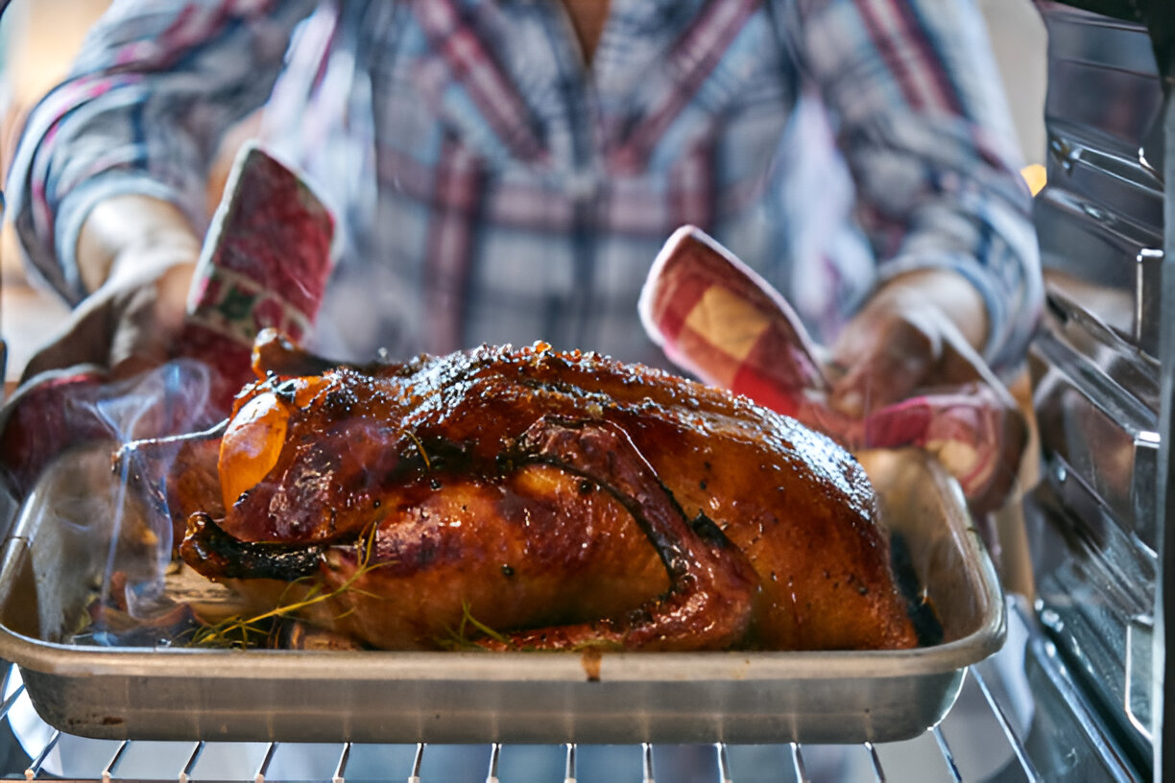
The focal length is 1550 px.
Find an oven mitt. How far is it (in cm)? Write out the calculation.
Position in the image: (795, 378)
Endpoints: (646, 283), (1013, 473)
Size in pixels = √((1013 − 646)² + (473 − 283)²) = 413 px
Real size ≈ 19.0 cm
Distance from the camera = focal length × real size / size in pixels = 1550 × 19.0 / 413 = 71.3 cm
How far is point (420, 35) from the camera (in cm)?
83.7
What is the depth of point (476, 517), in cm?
58.5
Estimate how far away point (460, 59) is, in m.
0.837
